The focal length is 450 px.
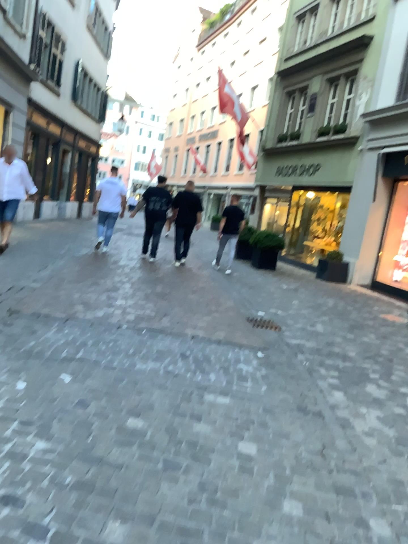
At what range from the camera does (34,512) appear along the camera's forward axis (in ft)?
5.69

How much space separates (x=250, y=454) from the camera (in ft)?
8.09

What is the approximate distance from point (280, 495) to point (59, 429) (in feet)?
3.80

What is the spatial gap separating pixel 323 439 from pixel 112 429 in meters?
1.31

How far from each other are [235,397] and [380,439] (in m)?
0.98

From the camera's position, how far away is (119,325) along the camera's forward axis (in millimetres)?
4555

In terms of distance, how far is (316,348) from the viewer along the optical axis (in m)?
4.99

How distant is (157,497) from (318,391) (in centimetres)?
210

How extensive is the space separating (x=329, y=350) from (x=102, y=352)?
258 centimetres

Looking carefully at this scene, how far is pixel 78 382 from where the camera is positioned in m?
2.99

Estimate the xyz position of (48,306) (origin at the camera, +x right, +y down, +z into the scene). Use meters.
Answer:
(-1.64, 0.43, 4.82)

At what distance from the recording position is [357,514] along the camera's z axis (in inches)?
83.5

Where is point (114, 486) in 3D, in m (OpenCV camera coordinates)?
(-0.39, 0.96, 1.98)

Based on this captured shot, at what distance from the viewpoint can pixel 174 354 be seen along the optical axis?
390cm

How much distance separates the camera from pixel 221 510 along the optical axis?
196 cm

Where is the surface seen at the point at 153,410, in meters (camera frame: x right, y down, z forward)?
(-0.31, 0.88, 2.77)

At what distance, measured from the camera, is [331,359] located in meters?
4.69
